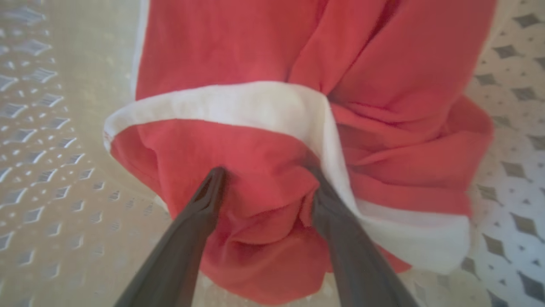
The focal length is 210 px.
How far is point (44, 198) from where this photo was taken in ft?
0.35

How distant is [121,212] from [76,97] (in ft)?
0.26

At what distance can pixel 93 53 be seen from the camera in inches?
3.98

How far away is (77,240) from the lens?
0.12m

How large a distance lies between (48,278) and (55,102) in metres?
0.09

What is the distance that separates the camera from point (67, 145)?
0.368 feet

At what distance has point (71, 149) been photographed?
11.5 centimetres

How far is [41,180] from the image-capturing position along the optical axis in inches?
4.07

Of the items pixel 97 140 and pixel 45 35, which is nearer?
pixel 45 35

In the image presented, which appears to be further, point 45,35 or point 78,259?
point 78,259

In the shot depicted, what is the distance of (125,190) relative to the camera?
14.7 cm

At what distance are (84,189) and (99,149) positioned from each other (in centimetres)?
2.7

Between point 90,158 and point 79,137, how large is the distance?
1.6cm

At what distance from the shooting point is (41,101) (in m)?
0.09

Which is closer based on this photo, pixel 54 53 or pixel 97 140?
pixel 54 53

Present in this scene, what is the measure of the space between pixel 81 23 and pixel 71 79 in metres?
0.03

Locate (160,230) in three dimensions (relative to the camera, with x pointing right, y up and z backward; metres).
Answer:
(-0.081, -0.061, -0.151)

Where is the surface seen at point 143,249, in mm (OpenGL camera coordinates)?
(-86, -69, -138)

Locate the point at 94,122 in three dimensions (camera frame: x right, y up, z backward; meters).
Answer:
(-0.103, 0.015, -0.119)

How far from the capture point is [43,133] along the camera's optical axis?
0.10m

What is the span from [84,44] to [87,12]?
1.5 cm
